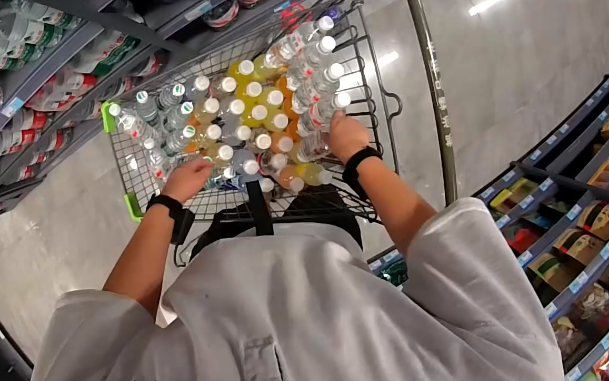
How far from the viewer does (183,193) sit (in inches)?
21.78

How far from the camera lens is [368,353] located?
0.230m

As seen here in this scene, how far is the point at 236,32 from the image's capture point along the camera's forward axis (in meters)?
1.263

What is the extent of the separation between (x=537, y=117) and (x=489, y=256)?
6.519 ft

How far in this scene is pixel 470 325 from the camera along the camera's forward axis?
0.762 feet

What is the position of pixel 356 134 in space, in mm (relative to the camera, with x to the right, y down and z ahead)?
(101, -106, 617)

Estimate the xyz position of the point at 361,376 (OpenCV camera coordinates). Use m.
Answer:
(0.044, 0.138, 0.208)

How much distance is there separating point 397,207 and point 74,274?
217.7 cm

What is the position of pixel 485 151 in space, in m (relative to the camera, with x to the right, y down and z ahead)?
(1.052, -0.187, 1.655)

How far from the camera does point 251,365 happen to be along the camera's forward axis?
0.713ft

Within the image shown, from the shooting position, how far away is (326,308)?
0.287 m

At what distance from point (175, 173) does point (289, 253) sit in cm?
29.7

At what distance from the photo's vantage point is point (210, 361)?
0.215m

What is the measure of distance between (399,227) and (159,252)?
0.362 m

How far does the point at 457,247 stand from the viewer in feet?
1.137

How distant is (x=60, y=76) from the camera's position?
0.761 m
